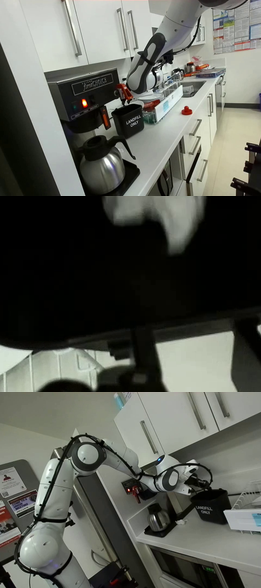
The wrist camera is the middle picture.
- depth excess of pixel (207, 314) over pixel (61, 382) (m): 0.11
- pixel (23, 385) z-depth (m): 0.50
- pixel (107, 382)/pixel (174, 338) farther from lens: pixel (174, 338)
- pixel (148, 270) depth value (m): 0.24
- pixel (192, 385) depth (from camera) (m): 0.51
